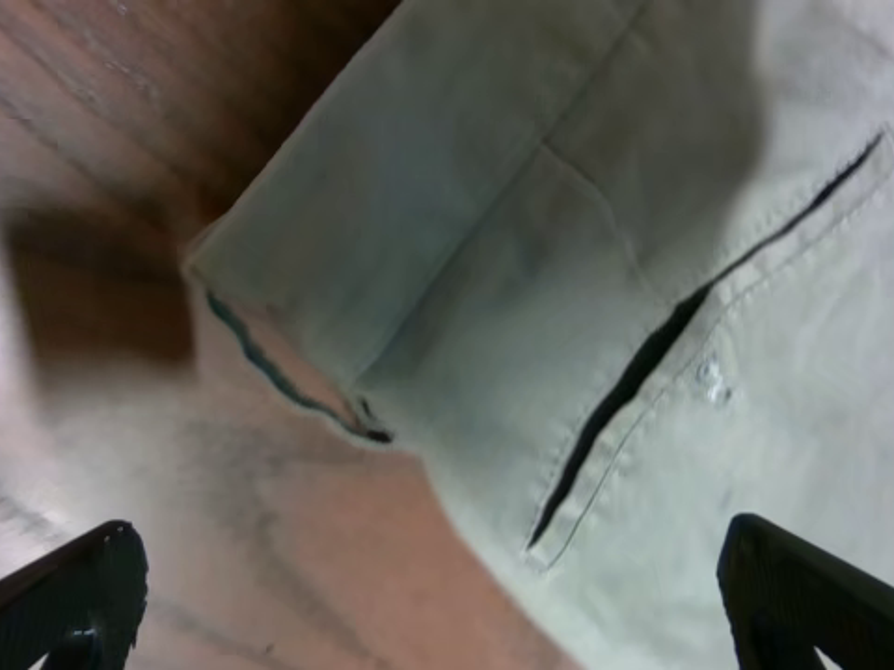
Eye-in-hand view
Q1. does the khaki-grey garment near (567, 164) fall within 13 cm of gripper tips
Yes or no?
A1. yes

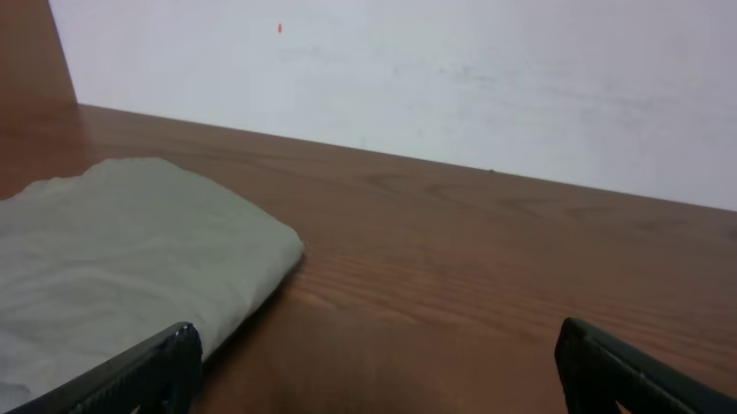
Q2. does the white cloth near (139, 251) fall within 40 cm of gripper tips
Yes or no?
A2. yes

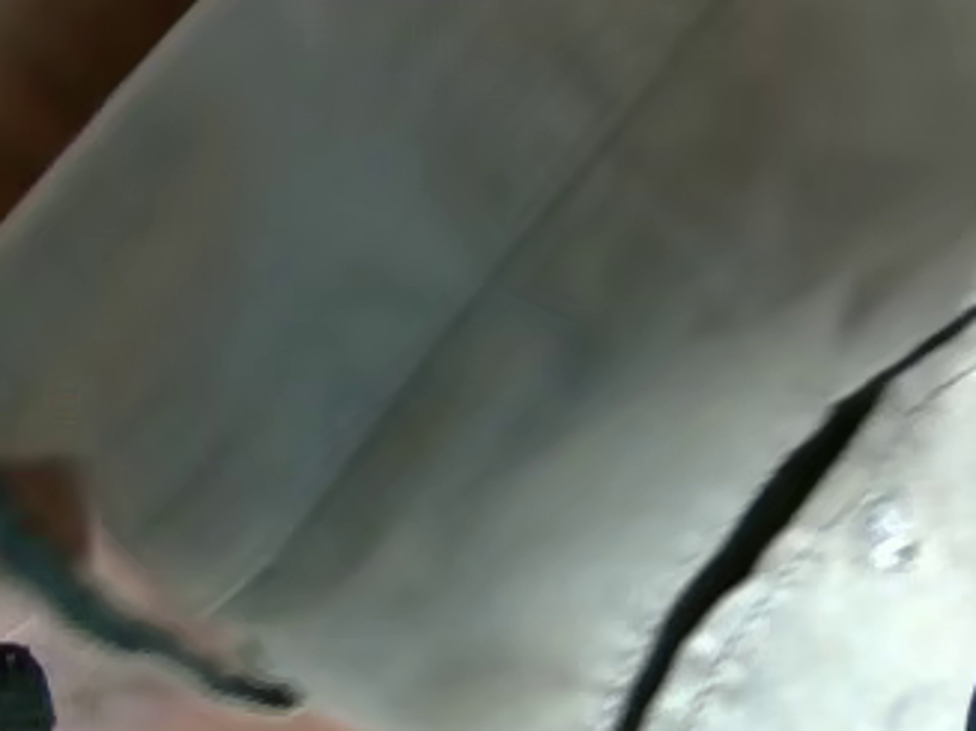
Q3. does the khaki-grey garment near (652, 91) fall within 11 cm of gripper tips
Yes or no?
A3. yes

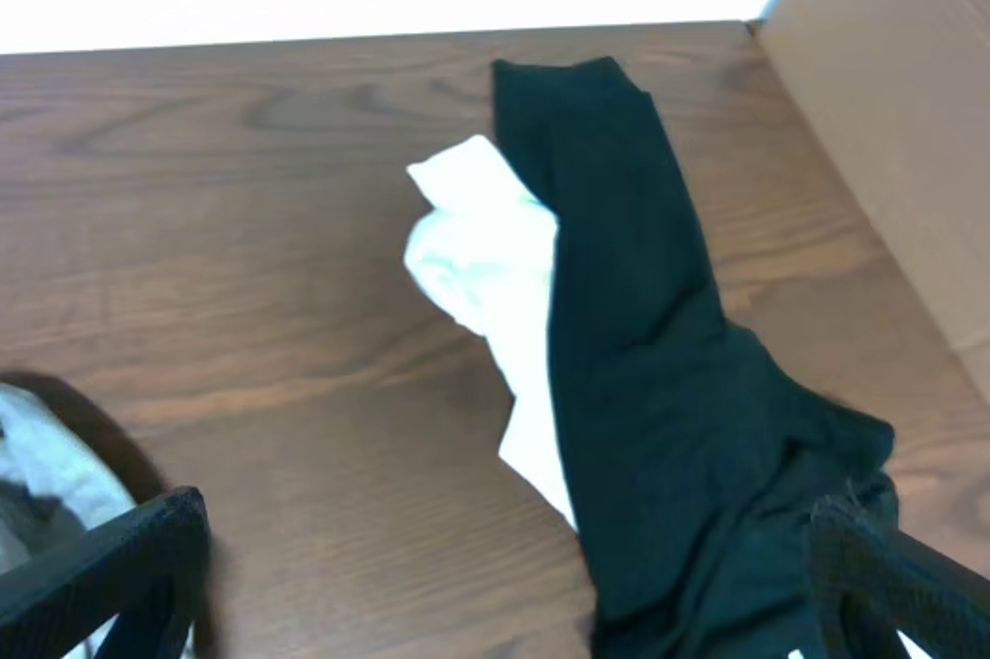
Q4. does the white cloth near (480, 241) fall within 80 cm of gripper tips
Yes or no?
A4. yes

